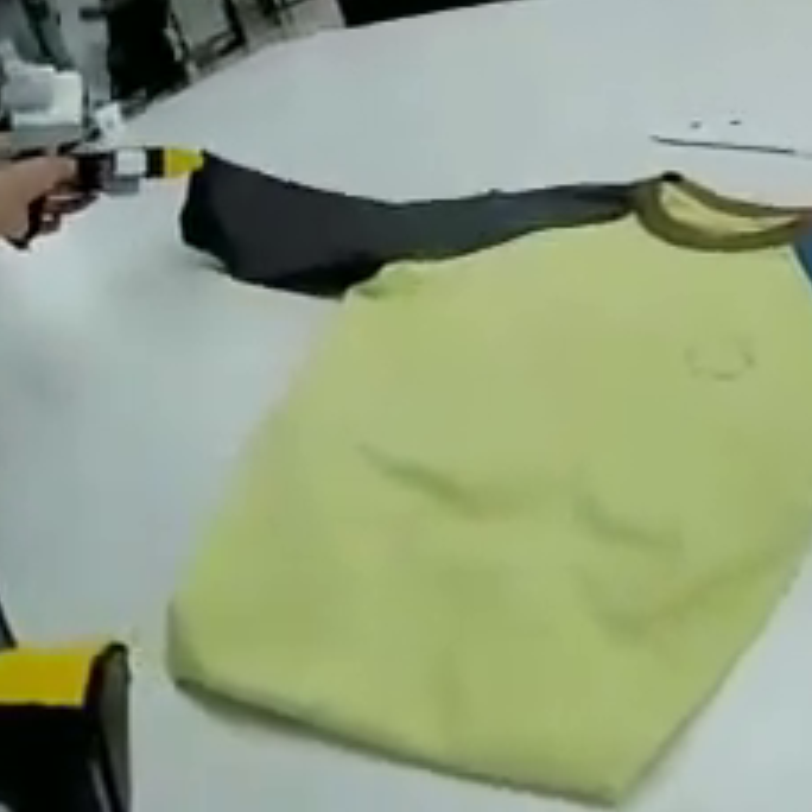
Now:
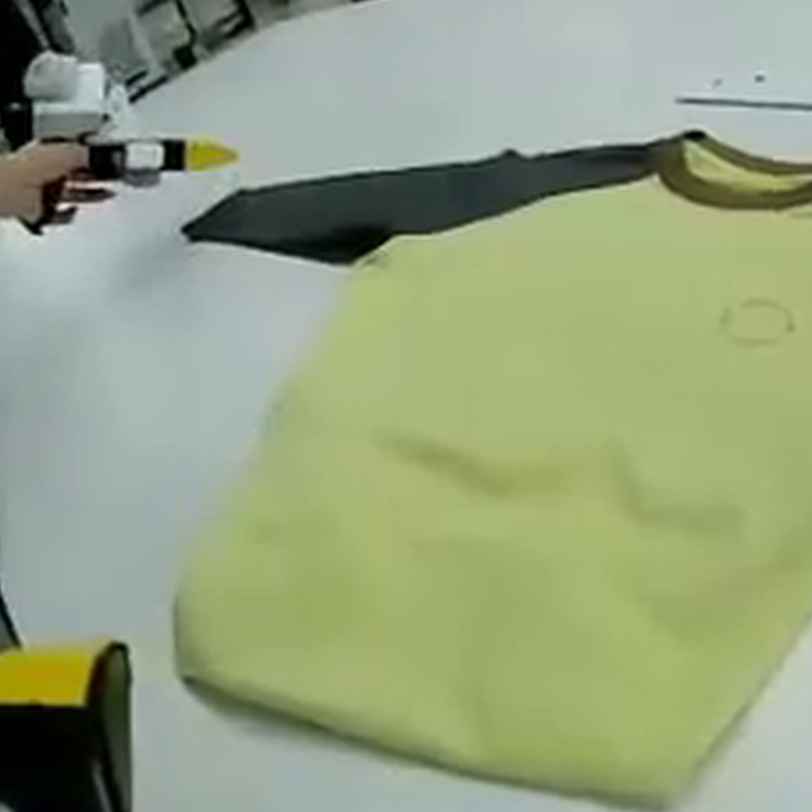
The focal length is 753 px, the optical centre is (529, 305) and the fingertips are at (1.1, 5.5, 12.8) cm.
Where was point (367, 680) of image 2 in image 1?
[346, 683]
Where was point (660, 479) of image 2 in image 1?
[623, 502]
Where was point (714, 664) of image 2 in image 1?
[665, 675]
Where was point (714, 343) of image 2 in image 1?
[679, 376]
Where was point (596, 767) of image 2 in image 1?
[555, 767]
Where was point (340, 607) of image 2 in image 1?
[323, 614]
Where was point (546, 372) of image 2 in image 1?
[522, 401]
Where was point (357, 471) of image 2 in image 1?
[342, 488]
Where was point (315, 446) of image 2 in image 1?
[302, 463]
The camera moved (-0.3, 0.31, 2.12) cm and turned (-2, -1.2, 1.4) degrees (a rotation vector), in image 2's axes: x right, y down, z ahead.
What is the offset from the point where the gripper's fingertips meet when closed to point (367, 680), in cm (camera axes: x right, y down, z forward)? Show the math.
Same point in image 1: (346, 683)
Lens distortion: too large to triangulate
Estimated depth ≈ 22.2 cm
Right of the camera ≈ -5.4 cm
Down from the camera ≈ 12.4 cm
From the fingertips = (right, down, depth) - fingertips = (-5.4, 12.4, 22.2) - (1.1, 5.5, 12.8) = (-6.5, 6.9, 9.4) cm
Between the fingers? no
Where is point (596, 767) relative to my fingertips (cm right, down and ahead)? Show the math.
Same point in image 1: (555, 767)
Lens distortion: significant, but it mostly cancels in the depth
Without the rotation = (555, 767) rotated by (2, 1.2, -1.4) degrees = (581, 731)
Disparity in y = 731 - 767 = -36 px
Pixels from centre = 731 - 305 = 426 px
Depth = (focal length * move down - pixels from centre * move ahead) / disparity = (753 * 0.31 - 426 * 2.12) / (-36) = (233.43 - 903.12) / (-36) = -669.69 / (-36) = 18.6 cm
Right of the camera ≈ 1.9 cm
Down from the camera ≈ 13.3 cm
From the fingertips = (right, down, depth) - fingertips = (1.9, 13.3, 18.6) - (1.1, 5.5, 12.8) = (0.8, 7.8, 5.8) cm
Between the fingers? no
